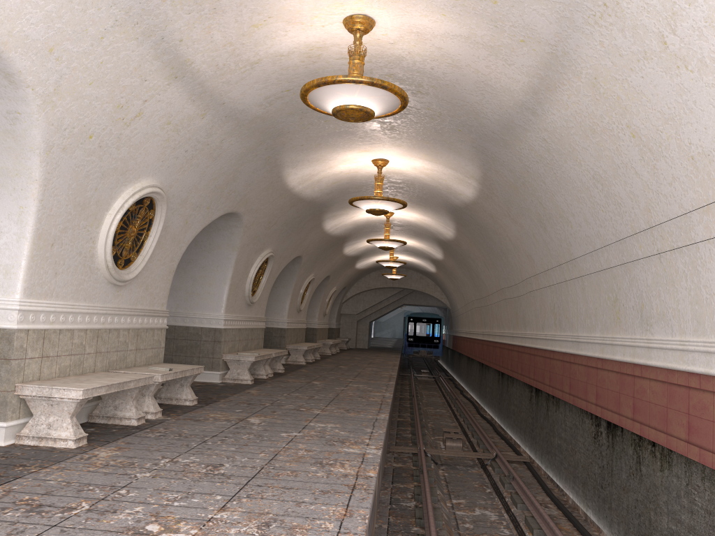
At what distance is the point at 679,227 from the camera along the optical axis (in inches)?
194

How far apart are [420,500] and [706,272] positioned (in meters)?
4.77

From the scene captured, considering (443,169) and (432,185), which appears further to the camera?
(432,185)

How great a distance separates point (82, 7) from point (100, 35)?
1.16ft

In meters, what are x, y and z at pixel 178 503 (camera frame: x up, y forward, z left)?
(-1.48, 3.88, 1.12)

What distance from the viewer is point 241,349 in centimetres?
1255

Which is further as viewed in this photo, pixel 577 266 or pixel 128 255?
pixel 577 266

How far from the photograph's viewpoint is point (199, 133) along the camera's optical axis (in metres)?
7.02

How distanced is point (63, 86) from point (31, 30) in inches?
25.7

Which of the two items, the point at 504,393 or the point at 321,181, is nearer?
the point at 321,181

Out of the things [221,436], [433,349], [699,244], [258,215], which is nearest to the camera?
[699,244]

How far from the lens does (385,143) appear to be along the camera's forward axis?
31.5ft

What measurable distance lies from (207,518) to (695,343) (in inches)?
151

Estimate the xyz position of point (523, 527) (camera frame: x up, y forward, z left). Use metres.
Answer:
(-3.01, 7.19, -1.93)

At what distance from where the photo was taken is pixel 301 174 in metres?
10.4

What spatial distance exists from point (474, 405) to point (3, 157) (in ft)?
50.5

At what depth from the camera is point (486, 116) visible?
7.20 metres

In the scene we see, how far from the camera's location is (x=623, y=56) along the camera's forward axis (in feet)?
14.5

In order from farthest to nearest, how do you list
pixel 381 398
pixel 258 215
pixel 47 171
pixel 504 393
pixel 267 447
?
pixel 504 393, pixel 258 215, pixel 381 398, pixel 267 447, pixel 47 171

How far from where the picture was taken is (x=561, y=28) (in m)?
4.72

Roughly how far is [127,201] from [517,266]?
23.9ft

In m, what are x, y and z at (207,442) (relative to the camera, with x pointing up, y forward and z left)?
(-1.64, 5.83, 1.42)

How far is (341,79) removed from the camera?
5252 mm
